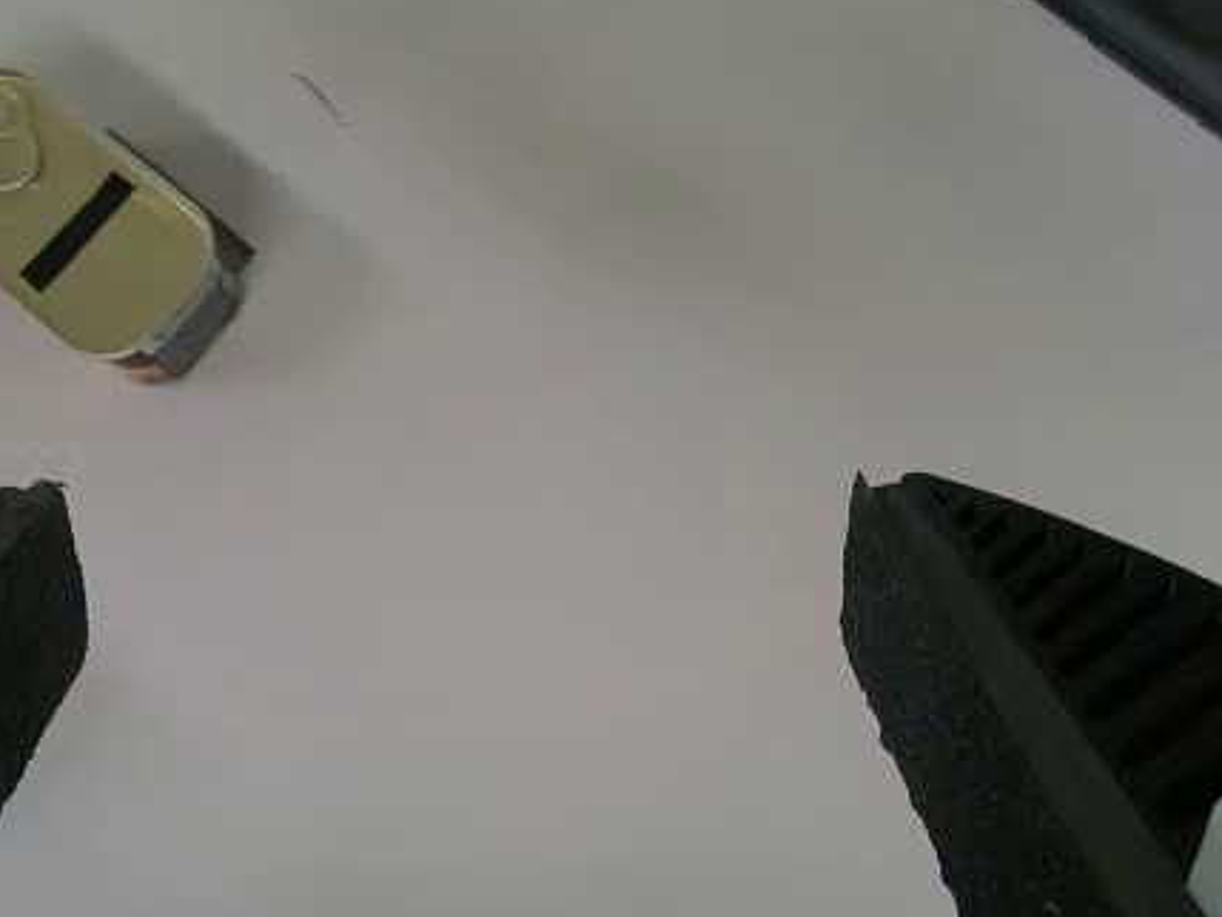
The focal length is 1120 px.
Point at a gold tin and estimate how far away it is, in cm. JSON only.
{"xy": [38, 197], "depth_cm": 33.5}
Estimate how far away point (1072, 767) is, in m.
0.074
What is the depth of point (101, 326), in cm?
32.8
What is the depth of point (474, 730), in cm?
35.9
